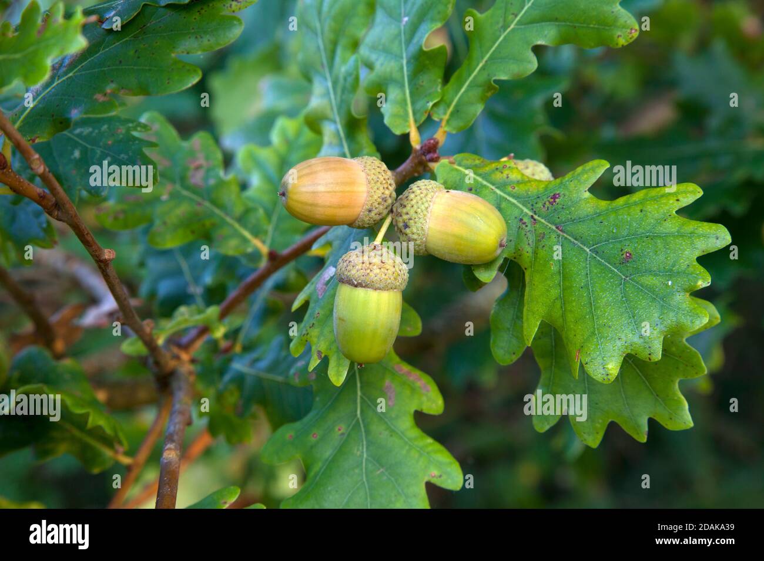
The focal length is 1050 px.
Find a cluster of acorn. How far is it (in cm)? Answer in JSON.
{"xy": [375, 262], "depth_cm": 25.7}
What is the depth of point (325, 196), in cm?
26.2
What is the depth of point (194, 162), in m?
0.343
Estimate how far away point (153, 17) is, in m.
0.280
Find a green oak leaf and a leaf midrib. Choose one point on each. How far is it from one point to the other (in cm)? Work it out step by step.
Green oak leaf: pixel (596, 257), depth ≈ 26.2 cm
Leaf midrib: pixel (564, 235), depth ≈ 26.6 cm
Difference in the image plane ≈ 0.9 cm
Depth difference = 26.6 - 26.2 = 0.4 cm
Straight-line distance = √(difference in the image plane² + depth difference²) = √(0.9² + 0.4²) = 1.0 cm
